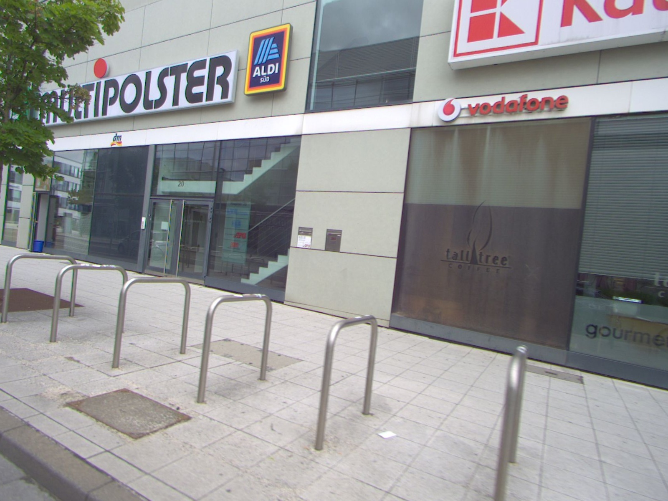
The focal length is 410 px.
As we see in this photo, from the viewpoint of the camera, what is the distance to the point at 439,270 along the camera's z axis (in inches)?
304

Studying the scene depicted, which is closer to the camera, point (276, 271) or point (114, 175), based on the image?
point (276, 271)

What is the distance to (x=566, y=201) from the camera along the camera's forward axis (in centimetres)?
682

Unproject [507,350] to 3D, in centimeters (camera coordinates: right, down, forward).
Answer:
(291, 161, 699)

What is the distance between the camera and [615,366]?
6307 millimetres

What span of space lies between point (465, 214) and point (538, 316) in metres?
2.06

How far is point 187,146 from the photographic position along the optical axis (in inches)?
516

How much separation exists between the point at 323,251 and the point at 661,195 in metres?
5.79

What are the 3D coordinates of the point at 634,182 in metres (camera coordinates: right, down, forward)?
(4.53, -0.99, 6.42)

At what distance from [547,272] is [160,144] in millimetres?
10389

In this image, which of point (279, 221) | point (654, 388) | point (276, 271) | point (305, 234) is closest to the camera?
point (654, 388)

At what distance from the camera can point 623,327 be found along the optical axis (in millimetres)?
6355

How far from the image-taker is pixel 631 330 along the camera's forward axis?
6294 millimetres

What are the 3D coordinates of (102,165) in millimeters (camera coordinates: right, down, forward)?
(-7644, -2675, 13382)

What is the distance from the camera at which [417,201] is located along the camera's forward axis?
800 cm

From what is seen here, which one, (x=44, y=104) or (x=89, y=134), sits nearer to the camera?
(x=44, y=104)

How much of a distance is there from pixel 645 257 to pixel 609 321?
3.43ft

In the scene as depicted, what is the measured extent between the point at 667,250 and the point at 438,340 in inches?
143

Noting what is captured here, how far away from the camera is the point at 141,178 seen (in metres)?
12.3

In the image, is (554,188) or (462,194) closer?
(554,188)

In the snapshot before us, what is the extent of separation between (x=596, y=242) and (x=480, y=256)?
5.64 ft

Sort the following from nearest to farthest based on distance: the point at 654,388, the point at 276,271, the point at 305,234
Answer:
the point at 654,388 → the point at 305,234 → the point at 276,271

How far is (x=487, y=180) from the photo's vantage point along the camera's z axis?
7.42m
